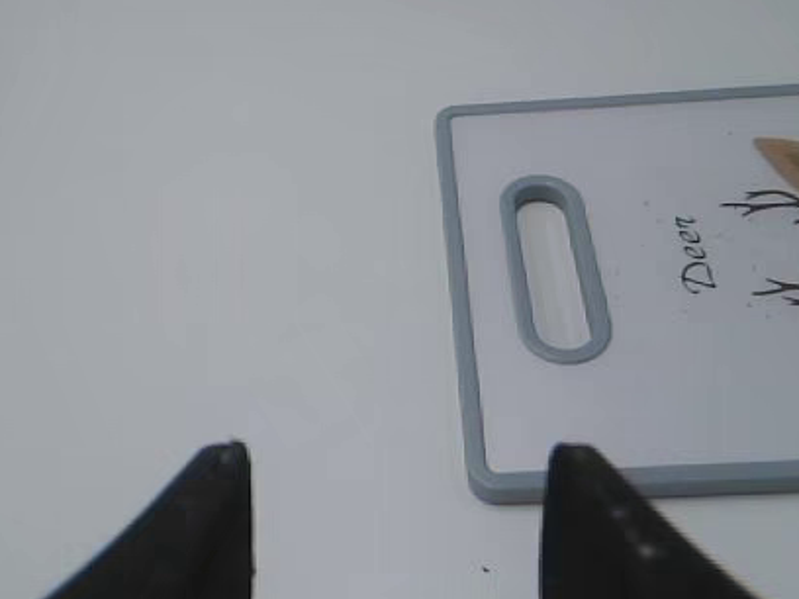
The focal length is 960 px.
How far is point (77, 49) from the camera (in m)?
0.580
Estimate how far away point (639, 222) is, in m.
0.460
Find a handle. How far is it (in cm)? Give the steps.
Location: (537, 188)
Edges: (512, 278), (596, 261)
Apparent size = √((596 − 512)² + (278 − 261)²) = 86 px
Actual size ≈ 4.0 cm
Distance from the camera = focal length × actual size / apparent size = 960 × 4.0 / 86 = 44.7 cm
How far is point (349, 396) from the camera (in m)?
0.411
